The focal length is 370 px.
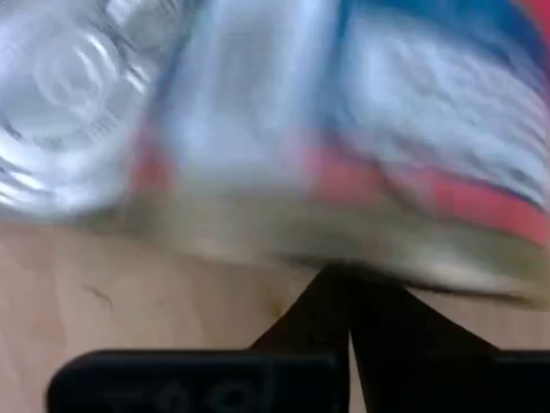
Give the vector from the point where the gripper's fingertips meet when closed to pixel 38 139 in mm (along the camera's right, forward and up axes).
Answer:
(-87, 2, 38)

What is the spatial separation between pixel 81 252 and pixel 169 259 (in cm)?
3.5

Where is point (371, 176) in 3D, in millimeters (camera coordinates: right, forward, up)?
(24, 91, 8)

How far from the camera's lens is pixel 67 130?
108 millimetres

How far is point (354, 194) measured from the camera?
91mm

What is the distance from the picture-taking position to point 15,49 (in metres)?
0.115

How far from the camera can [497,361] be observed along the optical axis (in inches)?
1.27

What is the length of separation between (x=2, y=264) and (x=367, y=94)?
14.5 cm

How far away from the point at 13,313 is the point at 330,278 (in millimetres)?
122

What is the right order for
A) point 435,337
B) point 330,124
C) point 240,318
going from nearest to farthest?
point 435,337 < point 330,124 < point 240,318

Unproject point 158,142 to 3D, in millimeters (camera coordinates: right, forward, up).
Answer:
(-30, 99, 16)

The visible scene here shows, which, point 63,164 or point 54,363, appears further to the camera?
point 54,363

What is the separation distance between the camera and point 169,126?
97 millimetres

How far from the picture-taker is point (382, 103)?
0.092 m

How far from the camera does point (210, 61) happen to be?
0.098m

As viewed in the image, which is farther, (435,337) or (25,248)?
(25,248)

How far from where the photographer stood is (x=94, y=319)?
0.134 metres

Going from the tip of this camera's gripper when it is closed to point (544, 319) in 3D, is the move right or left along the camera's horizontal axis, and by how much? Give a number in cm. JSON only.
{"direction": "right", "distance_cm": 5.9}

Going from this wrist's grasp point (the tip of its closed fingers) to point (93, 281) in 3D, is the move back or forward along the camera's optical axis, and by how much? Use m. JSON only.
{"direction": "forward", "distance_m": 0.030}

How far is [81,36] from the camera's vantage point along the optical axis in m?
0.112

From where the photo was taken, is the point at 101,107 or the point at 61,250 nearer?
the point at 101,107

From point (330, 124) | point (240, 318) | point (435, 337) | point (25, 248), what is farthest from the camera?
point (25, 248)

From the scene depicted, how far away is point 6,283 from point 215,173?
104mm

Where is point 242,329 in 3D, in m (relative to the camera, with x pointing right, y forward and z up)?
(-0.010, 0.122, -0.040)

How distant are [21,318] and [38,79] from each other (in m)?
0.085

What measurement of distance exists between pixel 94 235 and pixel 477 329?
0.133m

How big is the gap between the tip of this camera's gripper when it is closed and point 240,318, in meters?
0.040
